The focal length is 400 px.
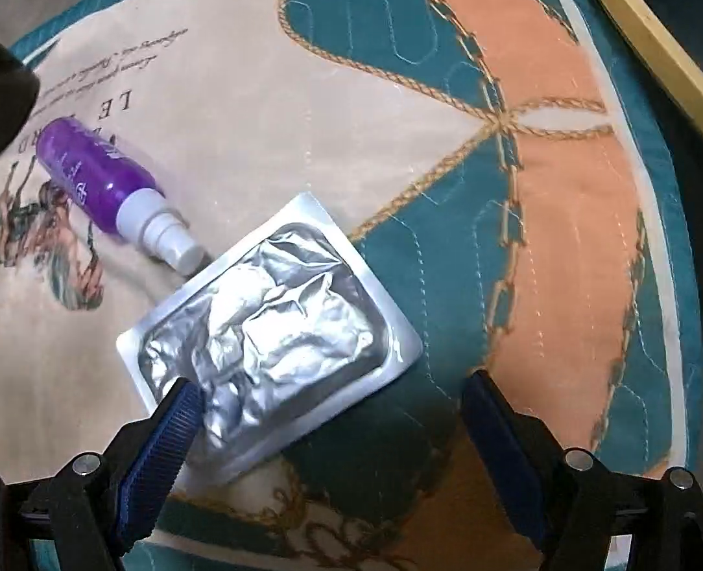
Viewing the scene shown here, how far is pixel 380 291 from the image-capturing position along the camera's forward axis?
0.421 feet

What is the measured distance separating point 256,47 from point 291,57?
0.023 m

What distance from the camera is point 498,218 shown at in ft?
0.422

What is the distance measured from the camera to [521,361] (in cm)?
11.7

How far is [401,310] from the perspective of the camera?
0.421ft

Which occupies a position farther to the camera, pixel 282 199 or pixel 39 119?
pixel 39 119

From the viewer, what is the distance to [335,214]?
14.0 cm

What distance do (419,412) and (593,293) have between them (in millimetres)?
70

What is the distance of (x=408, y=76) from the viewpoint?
5.80 inches

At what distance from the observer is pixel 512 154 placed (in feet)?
0.431

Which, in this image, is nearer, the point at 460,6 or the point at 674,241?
the point at 674,241

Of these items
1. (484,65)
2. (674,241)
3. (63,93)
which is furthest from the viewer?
(63,93)

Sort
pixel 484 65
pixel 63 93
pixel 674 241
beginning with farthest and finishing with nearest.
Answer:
pixel 63 93 > pixel 484 65 > pixel 674 241

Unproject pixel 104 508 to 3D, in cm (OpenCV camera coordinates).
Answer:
(-5.0, 4.6, 6.1)

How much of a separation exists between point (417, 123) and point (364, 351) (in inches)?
3.42

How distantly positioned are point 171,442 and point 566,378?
11.9 cm

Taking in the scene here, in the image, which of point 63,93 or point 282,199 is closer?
point 282,199

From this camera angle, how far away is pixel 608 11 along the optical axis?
0.117 m

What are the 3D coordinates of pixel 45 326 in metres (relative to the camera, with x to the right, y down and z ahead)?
(-0.154, 0.022, 0.158)

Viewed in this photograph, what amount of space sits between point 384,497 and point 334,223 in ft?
0.305

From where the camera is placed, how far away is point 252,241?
136 mm

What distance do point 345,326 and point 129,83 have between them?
0.187 meters

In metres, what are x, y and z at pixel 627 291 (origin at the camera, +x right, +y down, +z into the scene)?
(0.094, 0.002, 0.113)
